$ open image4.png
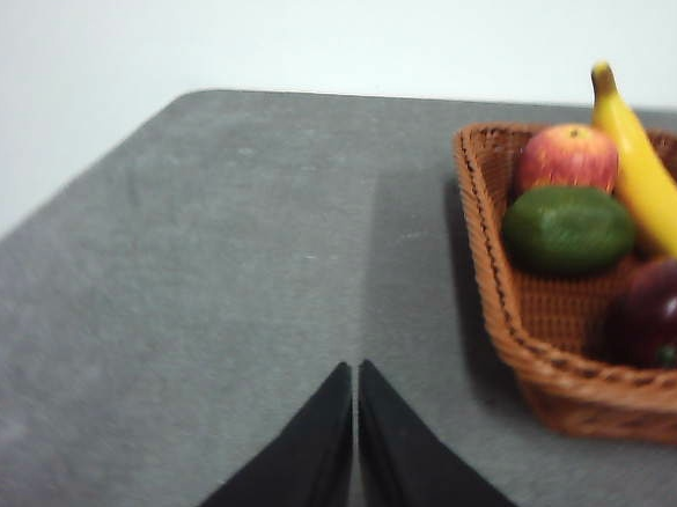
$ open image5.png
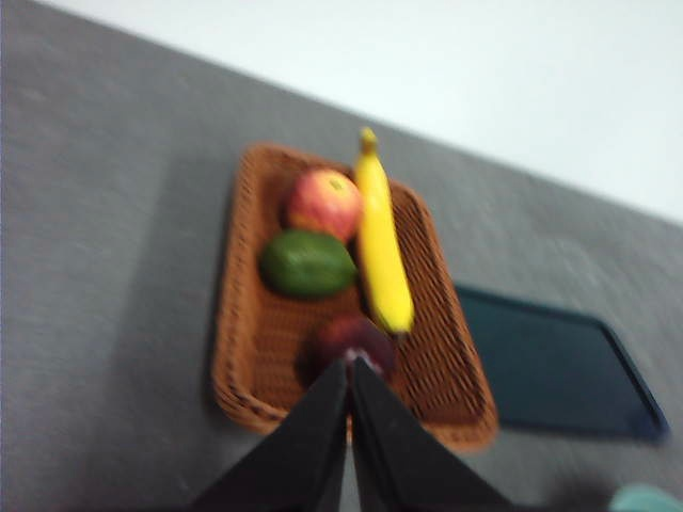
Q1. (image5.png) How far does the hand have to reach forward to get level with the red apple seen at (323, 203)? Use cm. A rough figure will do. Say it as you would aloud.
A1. thirty centimetres

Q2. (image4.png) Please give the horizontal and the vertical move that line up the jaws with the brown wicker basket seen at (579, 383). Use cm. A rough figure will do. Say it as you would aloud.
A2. eight centimetres to the right, then five centimetres down

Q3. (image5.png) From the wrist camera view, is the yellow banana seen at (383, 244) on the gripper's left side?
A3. no

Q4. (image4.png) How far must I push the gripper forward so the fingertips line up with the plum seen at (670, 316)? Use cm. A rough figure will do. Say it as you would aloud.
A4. eleven centimetres

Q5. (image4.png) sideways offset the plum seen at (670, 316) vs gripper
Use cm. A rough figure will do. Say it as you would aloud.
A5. fourteen centimetres to the right

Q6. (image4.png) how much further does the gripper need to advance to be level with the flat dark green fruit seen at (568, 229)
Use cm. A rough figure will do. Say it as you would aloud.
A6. twenty centimetres

